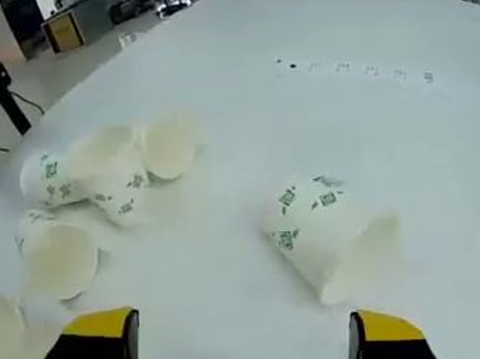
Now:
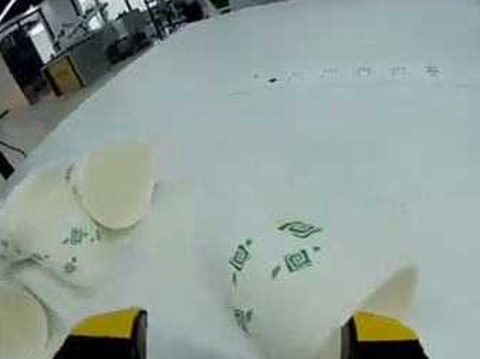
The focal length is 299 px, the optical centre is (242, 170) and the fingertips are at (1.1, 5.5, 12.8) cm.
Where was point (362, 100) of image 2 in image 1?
[371, 94]
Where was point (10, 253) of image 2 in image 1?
[55, 198]
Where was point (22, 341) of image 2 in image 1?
[73, 274]
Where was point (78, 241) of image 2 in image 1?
[138, 186]
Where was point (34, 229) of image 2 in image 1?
[104, 172]
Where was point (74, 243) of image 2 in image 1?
[135, 186]
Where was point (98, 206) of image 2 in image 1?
[154, 159]
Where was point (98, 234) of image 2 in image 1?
[150, 182]
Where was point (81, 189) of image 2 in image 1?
[144, 141]
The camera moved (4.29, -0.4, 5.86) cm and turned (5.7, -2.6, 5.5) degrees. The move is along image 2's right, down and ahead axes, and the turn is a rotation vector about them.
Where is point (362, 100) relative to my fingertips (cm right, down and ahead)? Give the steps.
Same point in image 1: (371, 94)
Lens distortion: too large to triangulate
Estimated depth: about 28.2 cm
Right of the camera: about 12.3 cm
Down from the camera: about -7.2 cm
From the fingertips = (right, down, depth) - fingertips = (12.3, -7.2, 28.2) - (1.1, 5.5, 12.8) = (11.2, -12.7, 15.4) cm
Would closing now pinch that exact spot? no
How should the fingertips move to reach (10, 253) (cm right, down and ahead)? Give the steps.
Same point in image 1: (55, 198)
Lens distortion: too large to triangulate
Estimated depth: about 22.4 cm
Right of the camera: about -23.2 cm
Down from the camera: about 8.3 cm
From the fingertips = (right, down, depth) - fingertips = (-23.2, 8.3, 22.4) - (1.1, 5.5, 12.8) = (-24.3, 2.8, 9.6) cm
Would closing now pinch that exact spot? no
